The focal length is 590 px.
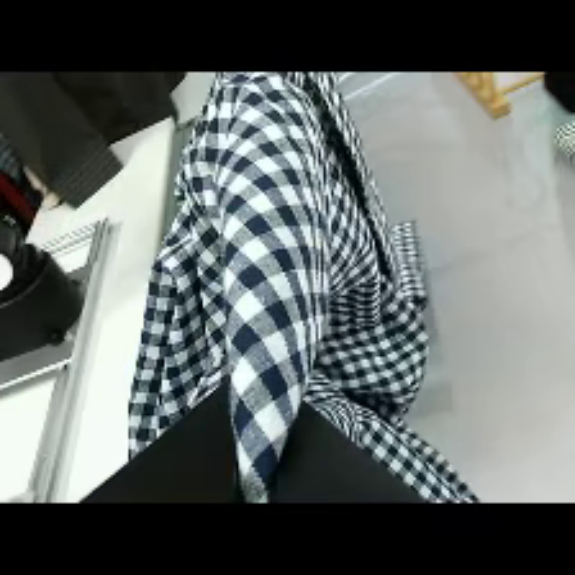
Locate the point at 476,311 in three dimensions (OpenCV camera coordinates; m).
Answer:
(0.200, -0.006, 0.520)

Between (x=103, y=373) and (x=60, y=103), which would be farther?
(x=60, y=103)

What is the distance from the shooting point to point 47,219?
111.2cm

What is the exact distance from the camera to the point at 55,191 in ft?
3.56

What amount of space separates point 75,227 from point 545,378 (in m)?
0.81

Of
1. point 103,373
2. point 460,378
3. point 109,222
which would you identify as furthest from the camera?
point 109,222

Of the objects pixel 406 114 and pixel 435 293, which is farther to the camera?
pixel 406 114

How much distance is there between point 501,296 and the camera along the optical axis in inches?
20.54

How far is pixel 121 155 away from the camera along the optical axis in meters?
1.19

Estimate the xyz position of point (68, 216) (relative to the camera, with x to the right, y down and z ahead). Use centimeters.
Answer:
(-33.2, -18.7, 107.6)

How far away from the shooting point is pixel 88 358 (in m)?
0.71

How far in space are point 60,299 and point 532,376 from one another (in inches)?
21.29

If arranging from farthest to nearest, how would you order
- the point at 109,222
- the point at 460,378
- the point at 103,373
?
the point at 109,222
the point at 103,373
the point at 460,378

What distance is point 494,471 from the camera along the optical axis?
16.19 inches

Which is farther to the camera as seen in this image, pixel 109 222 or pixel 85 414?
pixel 109 222

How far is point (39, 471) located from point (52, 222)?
62.4 centimetres

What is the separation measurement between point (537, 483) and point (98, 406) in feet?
1.42

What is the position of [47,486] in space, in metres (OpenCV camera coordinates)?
(-0.195, 0.161, 0.567)

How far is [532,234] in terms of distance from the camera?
22.05 inches

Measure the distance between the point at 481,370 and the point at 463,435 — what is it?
63 mm

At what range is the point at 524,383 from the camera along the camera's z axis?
45.1 centimetres

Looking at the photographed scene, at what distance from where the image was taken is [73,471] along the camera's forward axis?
584mm

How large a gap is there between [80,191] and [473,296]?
804 millimetres
